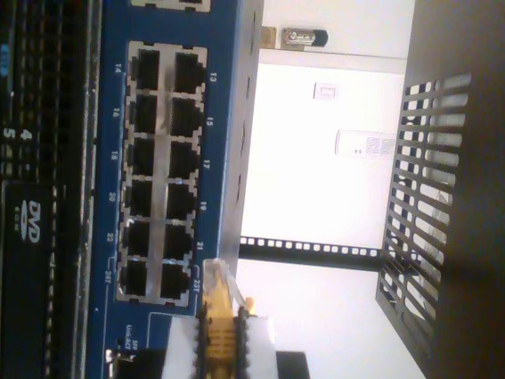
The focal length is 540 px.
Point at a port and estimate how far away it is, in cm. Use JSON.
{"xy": [175, 285], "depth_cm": 18.4}
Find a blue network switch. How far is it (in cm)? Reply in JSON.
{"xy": [179, 60], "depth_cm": 17.1}
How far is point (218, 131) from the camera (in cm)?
17.4
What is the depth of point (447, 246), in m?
0.387
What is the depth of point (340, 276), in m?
0.908
